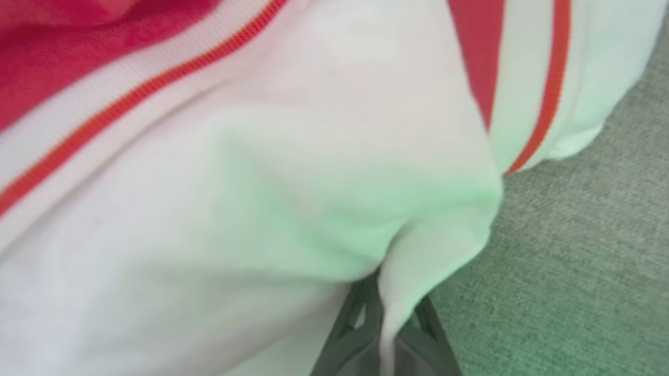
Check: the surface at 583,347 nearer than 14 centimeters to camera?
Yep
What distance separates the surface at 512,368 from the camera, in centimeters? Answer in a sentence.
The distance from the camera to the surface at 512,368 is 8.8 centimeters.
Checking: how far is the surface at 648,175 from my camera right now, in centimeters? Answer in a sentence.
The distance between the lens and the surface at 648,175 is 8.9 centimeters.
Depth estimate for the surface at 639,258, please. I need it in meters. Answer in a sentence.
The distance between the lens and the surface at 639,258 is 0.086 meters.
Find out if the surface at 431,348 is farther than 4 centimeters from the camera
Yep
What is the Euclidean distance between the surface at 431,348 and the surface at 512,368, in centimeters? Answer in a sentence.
The distance of the surface at 431,348 from the surface at 512,368 is about 3.4 centimeters.
